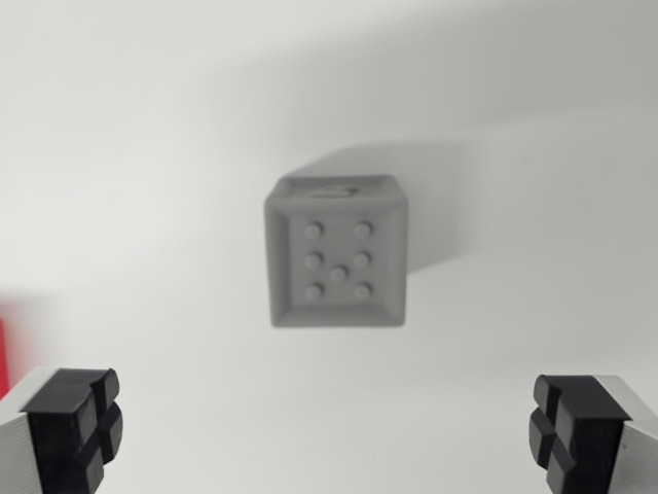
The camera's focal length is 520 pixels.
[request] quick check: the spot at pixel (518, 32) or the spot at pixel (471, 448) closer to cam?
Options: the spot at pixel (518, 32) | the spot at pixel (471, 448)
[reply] the spot at pixel (518, 32)
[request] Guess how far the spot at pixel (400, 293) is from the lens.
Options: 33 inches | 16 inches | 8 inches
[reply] 8 inches
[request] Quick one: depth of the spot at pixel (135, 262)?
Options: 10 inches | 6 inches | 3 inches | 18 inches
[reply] 10 inches
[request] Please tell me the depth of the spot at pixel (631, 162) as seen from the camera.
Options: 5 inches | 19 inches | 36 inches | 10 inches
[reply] 10 inches
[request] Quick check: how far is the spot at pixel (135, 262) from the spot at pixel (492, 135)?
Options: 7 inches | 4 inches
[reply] 7 inches
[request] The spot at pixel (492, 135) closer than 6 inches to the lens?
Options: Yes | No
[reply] No
